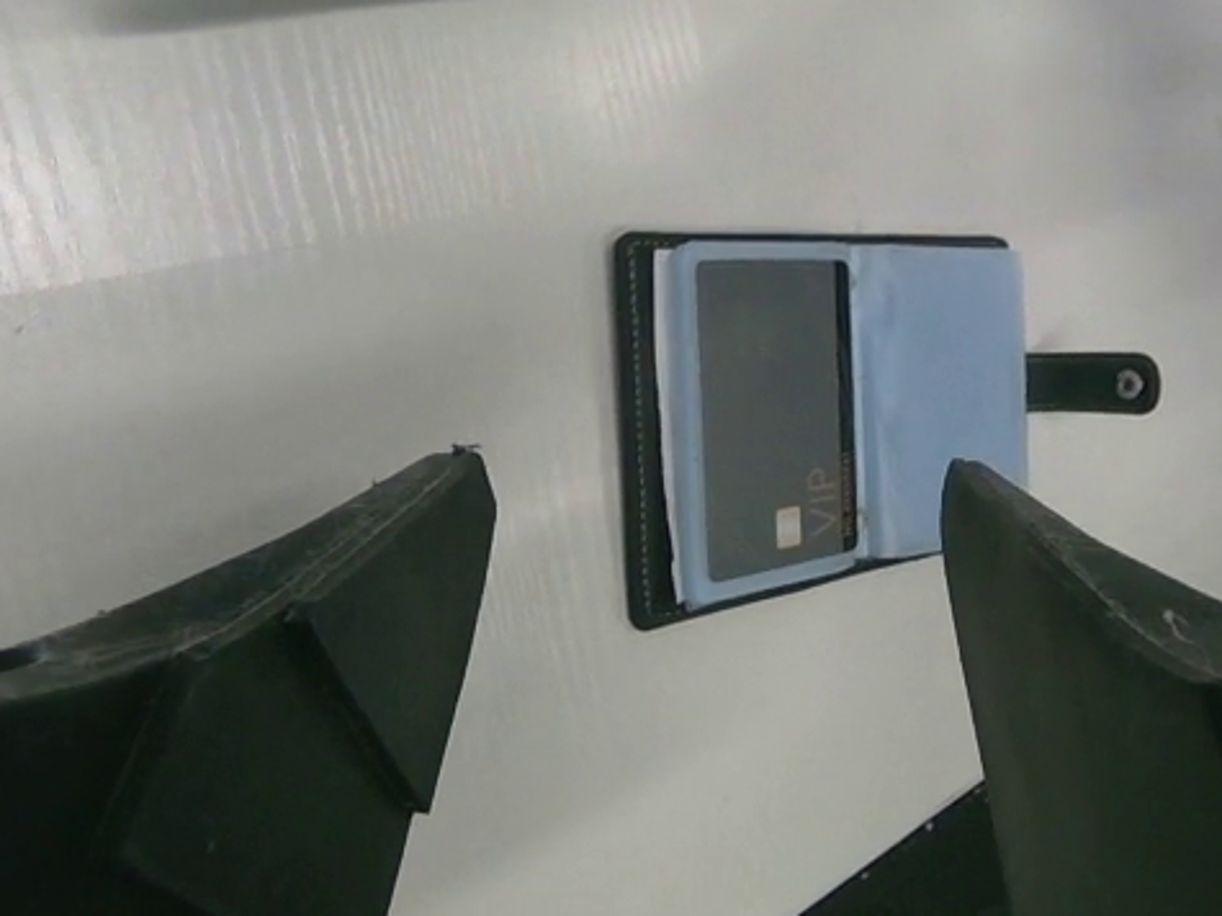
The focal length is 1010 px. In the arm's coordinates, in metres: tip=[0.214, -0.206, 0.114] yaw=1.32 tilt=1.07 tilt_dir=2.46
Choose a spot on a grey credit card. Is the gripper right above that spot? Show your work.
Grey credit card: at (775, 351)
Where the gripper would land: (451, 440)
Gap right in the image ≈ 0.089 m
Gap up in the image ≈ 0.024 m
Image right, in the arm's axes = (cos(yaw), sin(yaw)) = (cos(1.32), sin(1.32)) = (0.248, 0.969)
Image up, in the arm's axes = (-sin(yaw), cos(yaw)) = (-0.969, 0.248)
Move = gap right · image right + gap up · image up = 0.089 · (0.248, 0.969) + 0.024 · (-0.969, 0.248) = (-0.001, 0.092) m
Target = tip + move = (0.214, -0.206) + (-0.001, 0.092) = (0.213, -0.114) m
Distance to move = √((-0.001)² + 0.092²) = 0.092 m
Lined up (within 0.02 m)? 0.092 ≥ 0.02, so no
